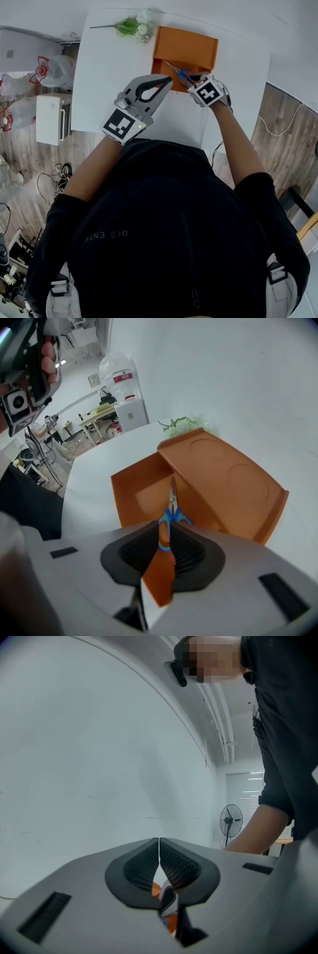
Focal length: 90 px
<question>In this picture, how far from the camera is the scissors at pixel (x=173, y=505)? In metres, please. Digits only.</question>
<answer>0.169</answer>
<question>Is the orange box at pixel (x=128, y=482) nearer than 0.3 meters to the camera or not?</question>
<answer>Yes</answer>
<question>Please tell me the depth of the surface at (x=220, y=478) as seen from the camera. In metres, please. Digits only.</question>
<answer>0.127</answer>
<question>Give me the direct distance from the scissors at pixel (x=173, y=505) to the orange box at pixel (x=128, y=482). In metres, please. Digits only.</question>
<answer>0.112</answer>
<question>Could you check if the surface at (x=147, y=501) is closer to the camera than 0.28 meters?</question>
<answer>Yes</answer>
